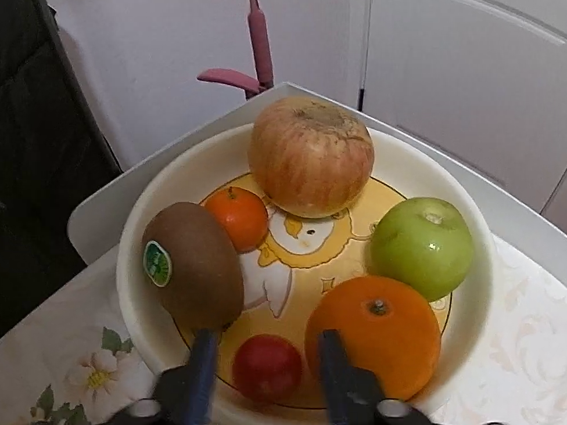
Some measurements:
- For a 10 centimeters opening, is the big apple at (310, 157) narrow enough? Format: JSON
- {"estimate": true}
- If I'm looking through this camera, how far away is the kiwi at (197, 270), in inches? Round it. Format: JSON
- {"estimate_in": 6}
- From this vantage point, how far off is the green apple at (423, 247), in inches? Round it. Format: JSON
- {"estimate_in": 6}
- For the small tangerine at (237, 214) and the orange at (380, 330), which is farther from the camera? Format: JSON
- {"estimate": "small tangerine"}
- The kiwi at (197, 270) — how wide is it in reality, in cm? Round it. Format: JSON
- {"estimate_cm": 4}
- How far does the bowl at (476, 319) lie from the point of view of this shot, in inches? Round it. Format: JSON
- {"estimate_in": 6}
